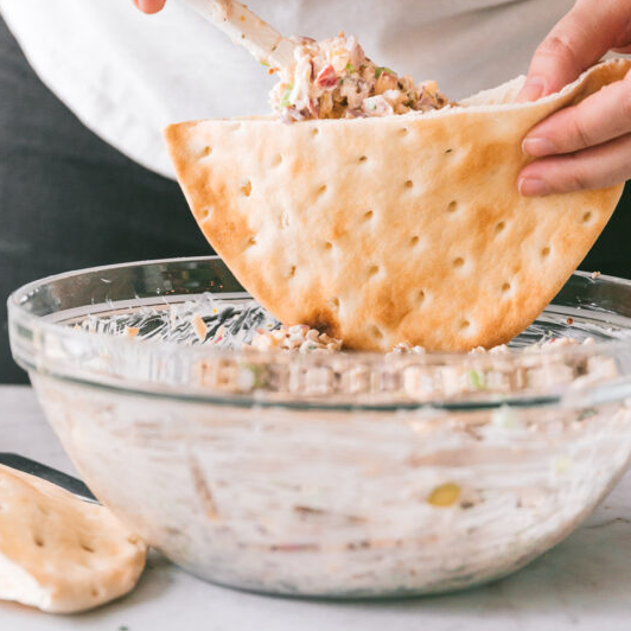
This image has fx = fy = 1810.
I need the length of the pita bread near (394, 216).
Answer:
Maybe 6.4 inches.
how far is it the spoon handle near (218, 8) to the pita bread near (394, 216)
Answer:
roughly 4.6 inches
